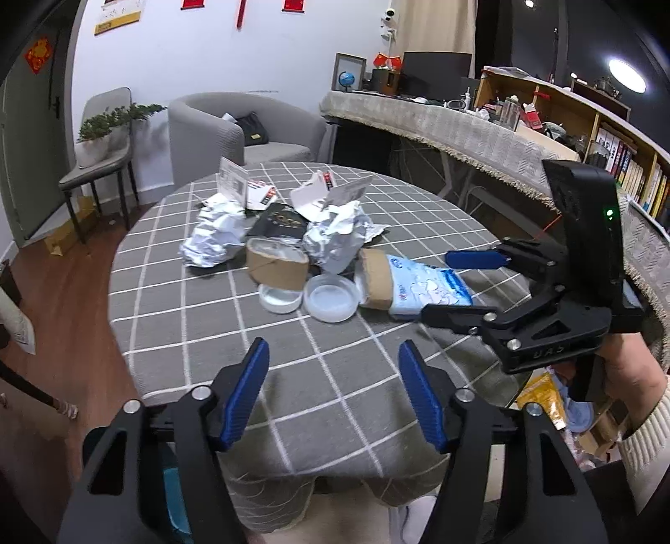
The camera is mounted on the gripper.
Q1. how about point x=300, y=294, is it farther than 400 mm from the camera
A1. No.

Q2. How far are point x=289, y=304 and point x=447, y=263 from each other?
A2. 148 mm.

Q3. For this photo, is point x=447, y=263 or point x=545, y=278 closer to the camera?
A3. Point x=545, y=278.

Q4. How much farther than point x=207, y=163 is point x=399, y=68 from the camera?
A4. 489 mm.

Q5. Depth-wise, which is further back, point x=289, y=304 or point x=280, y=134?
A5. Point x=280, y=134.

